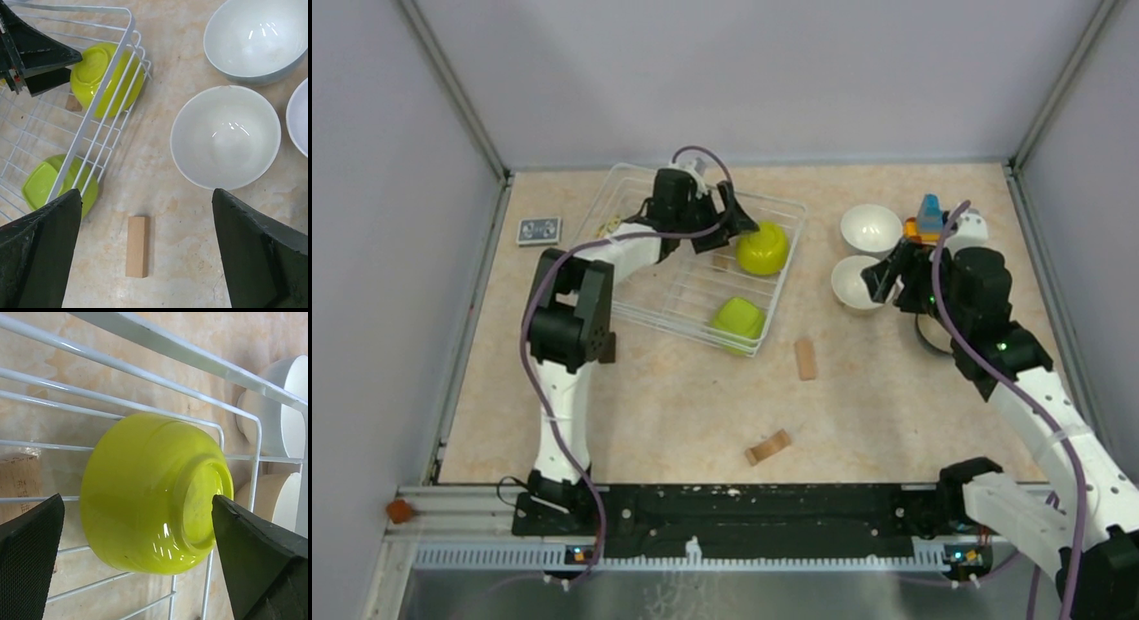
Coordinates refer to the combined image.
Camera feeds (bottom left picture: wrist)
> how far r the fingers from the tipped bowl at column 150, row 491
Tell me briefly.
Straight-line range from the fingertips to the tipped bowl at column 150, row 491: 1.8cm.
